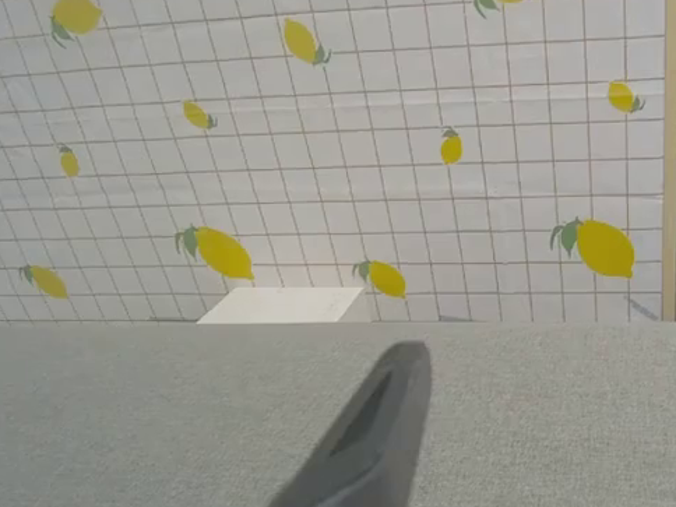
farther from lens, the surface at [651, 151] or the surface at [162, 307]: the surface at [162, 307]
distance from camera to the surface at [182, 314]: 1287 millimetres
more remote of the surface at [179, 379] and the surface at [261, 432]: the surface at [179, 379]
